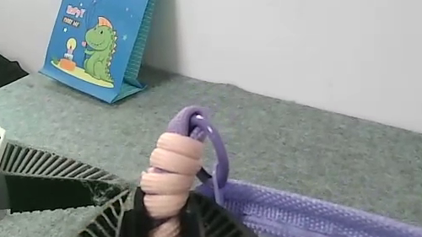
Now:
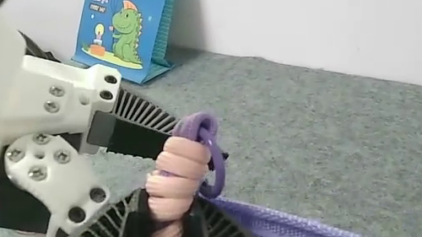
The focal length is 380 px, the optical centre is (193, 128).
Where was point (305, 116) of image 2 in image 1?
[276, 149]
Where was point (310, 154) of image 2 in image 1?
[280, 188]
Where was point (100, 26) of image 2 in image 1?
[73, 40]
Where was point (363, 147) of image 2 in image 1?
[332, 183]
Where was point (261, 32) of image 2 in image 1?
[236, 60]
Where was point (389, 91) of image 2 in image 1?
[357, 128]
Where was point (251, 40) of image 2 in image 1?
[226, 68]
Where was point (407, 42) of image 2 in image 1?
[376, 82]
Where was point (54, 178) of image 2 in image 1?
moved
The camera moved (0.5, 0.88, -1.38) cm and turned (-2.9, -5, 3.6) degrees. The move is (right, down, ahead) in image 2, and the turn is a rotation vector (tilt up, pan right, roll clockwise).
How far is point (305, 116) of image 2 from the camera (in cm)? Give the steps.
Match in image 1: (276, 149)
Lens distortion: small
Without the rotation = (276, 149) rotated by (2.9, 5, -3.6) degrees = (312, 124)
Disparity in y = 124 - 116 = 8 px, too small to triangulate
Depth by eye ~ 48.5 cm
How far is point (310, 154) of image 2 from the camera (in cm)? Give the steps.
Match in image 1: (280, 188)
Lens distortion: small
Without the rotation = (280, 188) rotated by (2.9, 5, -3.6) degrees = (318, 163)
Disparity in y = 163 - 154 = 9 px, too small to triangulate
Depth by eye ~ 42.6 cm
